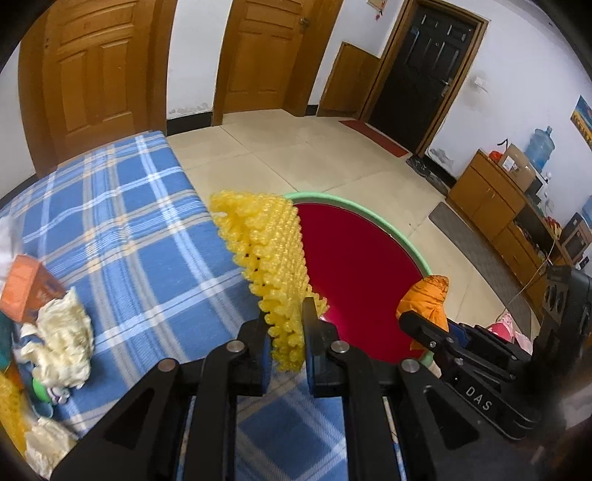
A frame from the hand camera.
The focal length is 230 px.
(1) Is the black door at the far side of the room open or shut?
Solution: The black door is shut.
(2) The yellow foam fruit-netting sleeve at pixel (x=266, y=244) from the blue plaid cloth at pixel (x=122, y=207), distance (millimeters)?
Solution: 183
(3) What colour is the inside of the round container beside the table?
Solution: The inside of the round container is dark red.
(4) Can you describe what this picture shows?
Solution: A black gripper holds a piece of bumpy yellow netting over a table with a plaid cloth, next to a round container, while another robot arm holds a crumpled orange item in a room with doors and a wooden cabinet.
